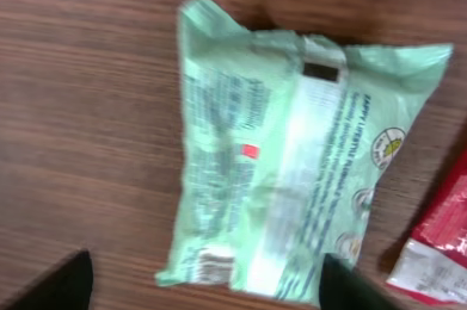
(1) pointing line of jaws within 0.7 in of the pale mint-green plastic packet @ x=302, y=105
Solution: no
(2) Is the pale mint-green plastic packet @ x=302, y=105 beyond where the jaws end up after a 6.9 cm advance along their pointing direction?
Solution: no
